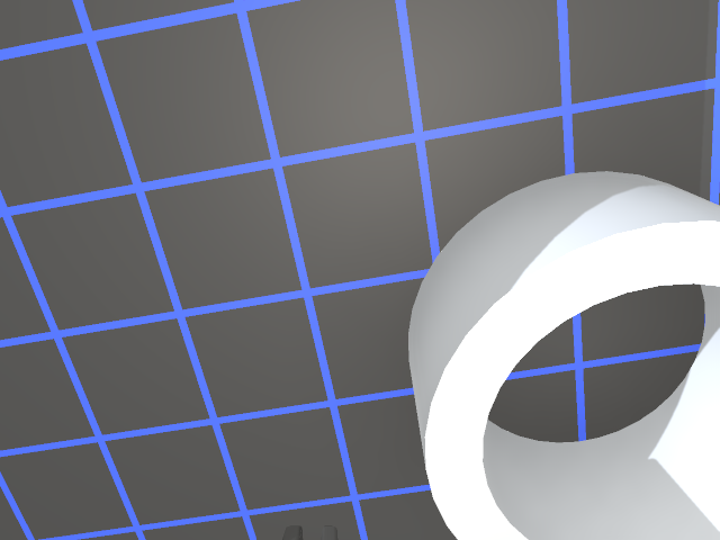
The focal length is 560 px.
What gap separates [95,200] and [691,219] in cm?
14.5

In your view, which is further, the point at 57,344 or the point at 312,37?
the point at 57,344

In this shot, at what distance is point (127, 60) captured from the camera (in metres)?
0.142

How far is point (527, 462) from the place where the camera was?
17.0 centimetres

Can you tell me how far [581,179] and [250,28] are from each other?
92mm

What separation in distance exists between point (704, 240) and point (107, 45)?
0.143 m

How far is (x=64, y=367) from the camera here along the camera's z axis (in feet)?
0.572

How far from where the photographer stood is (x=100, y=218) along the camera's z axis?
6.18 inches

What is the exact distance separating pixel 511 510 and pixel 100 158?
0.140 metres

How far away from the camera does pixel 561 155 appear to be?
151 millimetres

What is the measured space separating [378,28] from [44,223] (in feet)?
0.346

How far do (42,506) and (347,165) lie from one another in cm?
15.8

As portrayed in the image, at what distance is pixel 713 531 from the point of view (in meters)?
0.140

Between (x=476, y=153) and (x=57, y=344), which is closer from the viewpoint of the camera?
(x=476, y=153)

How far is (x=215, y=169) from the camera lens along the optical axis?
15.2cm

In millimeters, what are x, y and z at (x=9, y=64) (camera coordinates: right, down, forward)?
(-89, -52, 143)

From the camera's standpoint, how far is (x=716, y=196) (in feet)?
0.507

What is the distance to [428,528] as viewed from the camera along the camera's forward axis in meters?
0.197

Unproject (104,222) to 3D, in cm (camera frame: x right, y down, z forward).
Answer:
(-7.1, -1.3, 15.7)

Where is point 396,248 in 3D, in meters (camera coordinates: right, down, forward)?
(0.010, -0.006, 0.160)
